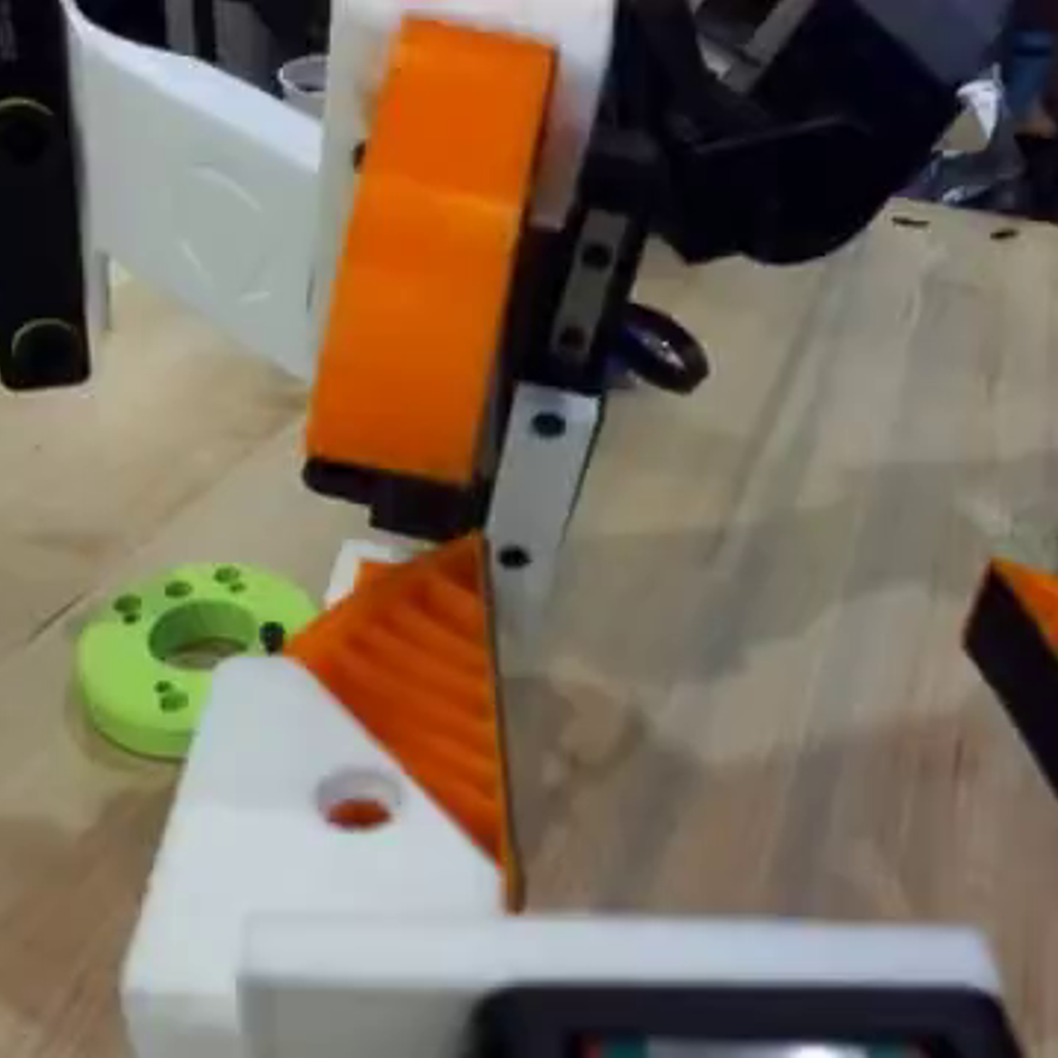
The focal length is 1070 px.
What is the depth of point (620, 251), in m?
0.21
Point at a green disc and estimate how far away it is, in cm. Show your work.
Location: (210, 614)
Edges: (98, 730), (252, 566)
Size in pixels = √((252 - 98)² + (730 - 566)²) = 225 px
Real size ≈ 8.6 cm
Distance from the camera = focal length × real size / size in pixels = 1070 × 8.6 / 225 = 40.9 cm
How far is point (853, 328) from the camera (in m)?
0.68
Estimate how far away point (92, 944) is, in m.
0.31
